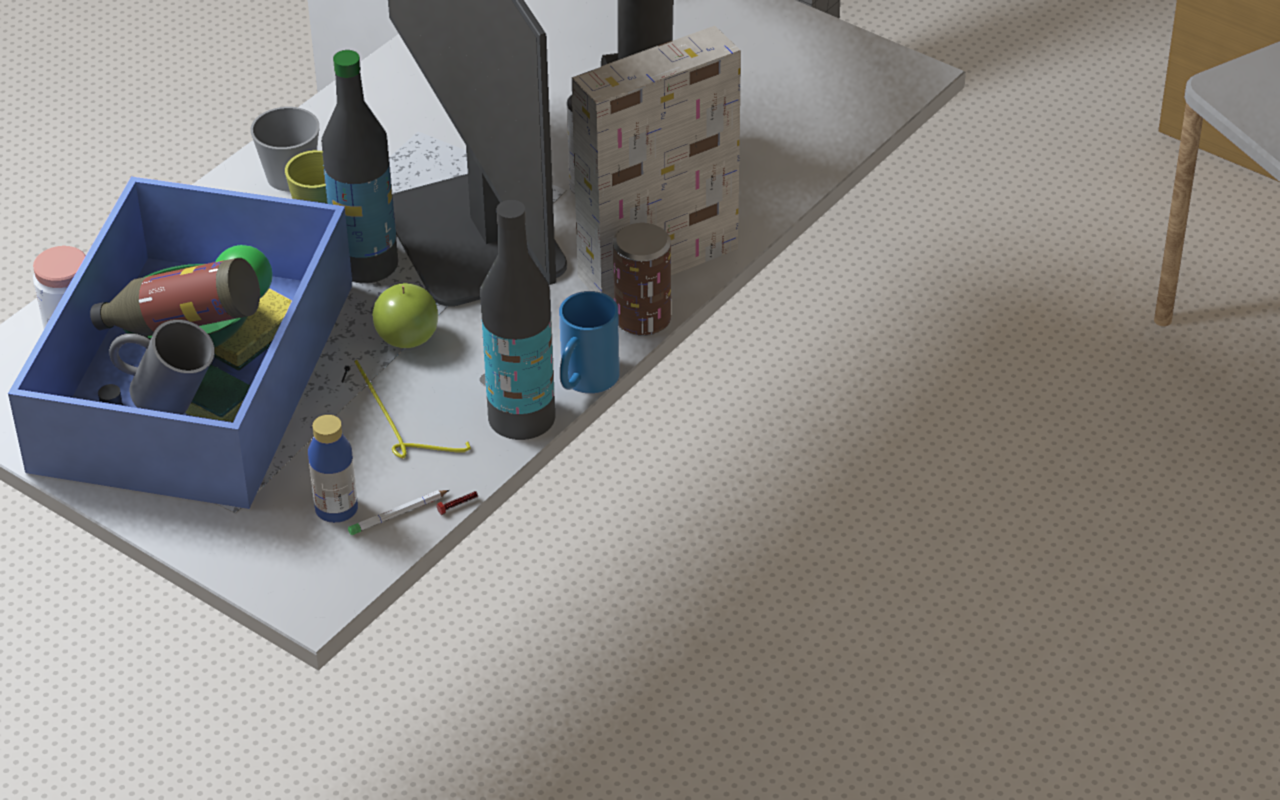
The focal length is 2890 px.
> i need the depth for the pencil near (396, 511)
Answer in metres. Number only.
3.13
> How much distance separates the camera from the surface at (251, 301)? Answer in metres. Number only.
3.17
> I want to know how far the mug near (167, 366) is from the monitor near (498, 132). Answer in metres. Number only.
0.45
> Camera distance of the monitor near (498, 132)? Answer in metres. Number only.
3.21
